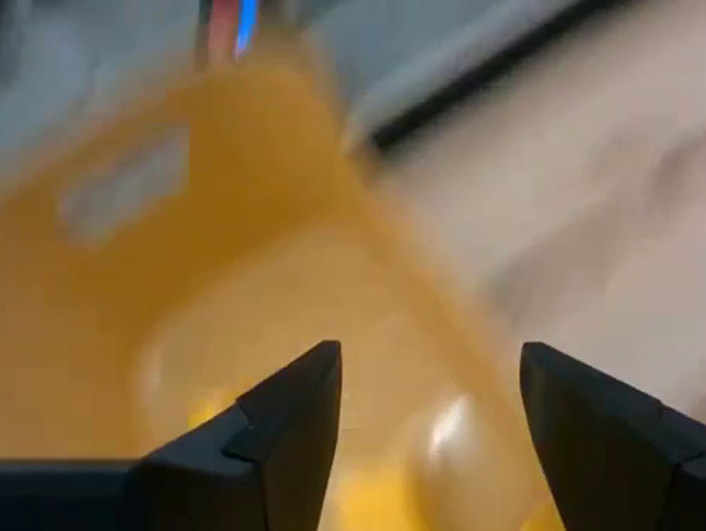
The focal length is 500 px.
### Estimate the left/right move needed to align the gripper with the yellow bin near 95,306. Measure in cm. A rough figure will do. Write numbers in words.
sixteen centimetres left

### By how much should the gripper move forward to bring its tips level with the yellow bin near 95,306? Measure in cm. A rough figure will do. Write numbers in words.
thirteen centimetres

